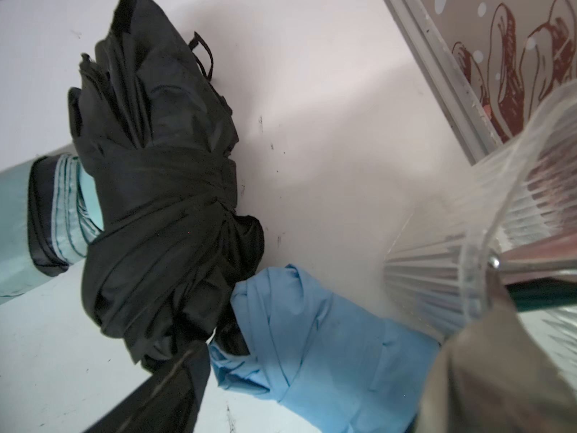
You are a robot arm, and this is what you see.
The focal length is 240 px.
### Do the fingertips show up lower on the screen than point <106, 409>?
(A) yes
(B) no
B

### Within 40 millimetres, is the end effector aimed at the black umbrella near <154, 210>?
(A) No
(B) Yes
A

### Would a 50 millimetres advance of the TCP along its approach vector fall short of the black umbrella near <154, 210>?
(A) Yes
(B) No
B

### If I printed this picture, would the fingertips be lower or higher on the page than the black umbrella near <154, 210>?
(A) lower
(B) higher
A

